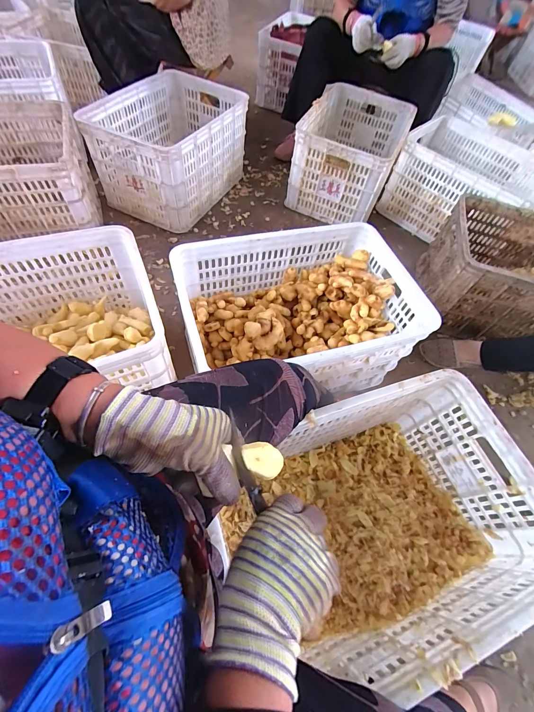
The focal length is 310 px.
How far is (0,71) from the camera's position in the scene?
3.543 feet

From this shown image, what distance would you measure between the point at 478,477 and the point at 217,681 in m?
0.59

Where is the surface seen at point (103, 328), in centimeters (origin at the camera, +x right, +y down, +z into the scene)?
(-40.3, -6.8, 76.3)

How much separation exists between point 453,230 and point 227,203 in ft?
2.68

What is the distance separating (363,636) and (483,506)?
0.33 metres

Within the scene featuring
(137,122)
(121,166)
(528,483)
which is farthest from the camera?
(137,122)

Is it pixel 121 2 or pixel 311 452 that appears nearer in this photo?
pixel 311 452

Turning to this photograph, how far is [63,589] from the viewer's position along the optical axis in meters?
0.15

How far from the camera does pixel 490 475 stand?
575 mm

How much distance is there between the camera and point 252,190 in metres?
1.30

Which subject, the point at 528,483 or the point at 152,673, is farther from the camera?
the point at 528,483

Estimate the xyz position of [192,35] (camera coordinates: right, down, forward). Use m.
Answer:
(-0.260, -1.122, 1.084)

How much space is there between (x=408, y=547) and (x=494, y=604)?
0.15 meters

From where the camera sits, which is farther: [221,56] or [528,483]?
[221,56]

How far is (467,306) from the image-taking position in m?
0.92

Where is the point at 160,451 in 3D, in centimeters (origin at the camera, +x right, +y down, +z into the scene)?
(-8.5, 7.6, 24.7)

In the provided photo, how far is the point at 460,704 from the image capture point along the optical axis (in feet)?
1.57

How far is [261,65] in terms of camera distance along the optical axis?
1.58 m

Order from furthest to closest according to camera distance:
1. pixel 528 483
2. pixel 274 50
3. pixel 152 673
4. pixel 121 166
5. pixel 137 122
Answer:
1. pixel 274 50
2. pixel 137 122
3. pixel 121 166
4. pixel 528 483
5. pixel 152 673

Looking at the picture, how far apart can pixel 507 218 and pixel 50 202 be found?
4.503 ft

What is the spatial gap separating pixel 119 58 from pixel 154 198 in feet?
1.85

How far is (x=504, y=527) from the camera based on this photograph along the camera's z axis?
1.889 feet

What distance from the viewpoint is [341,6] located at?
1.23 meters
